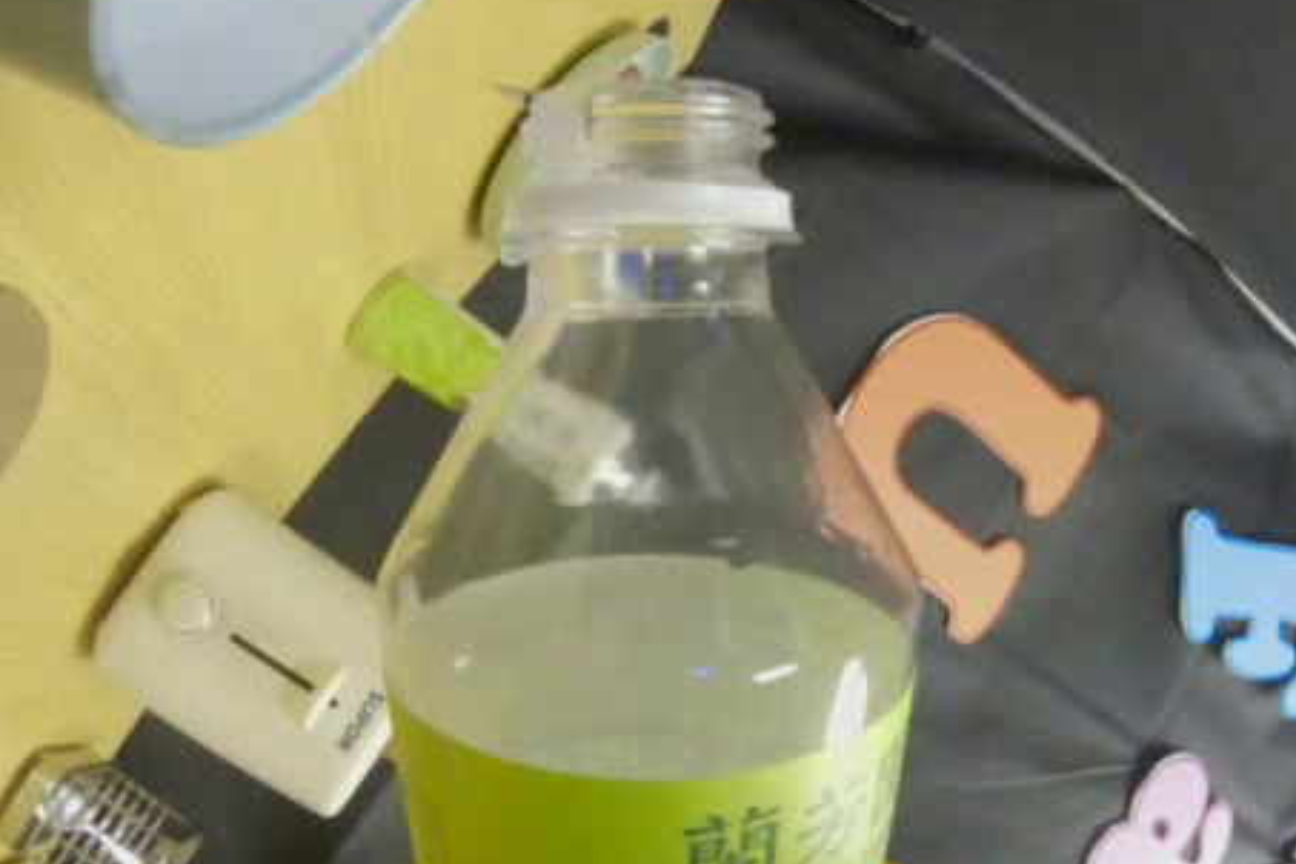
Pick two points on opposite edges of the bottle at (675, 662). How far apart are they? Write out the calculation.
Physical size ≈ 5.6 cm
Opposite edges: (385, 638), (915, 682)
Size in pixels = sqrt((915 - 385)^2 + (682 - 638)^2) = 532 px
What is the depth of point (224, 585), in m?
0.420
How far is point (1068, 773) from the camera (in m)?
0.920
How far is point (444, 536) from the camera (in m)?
0.093
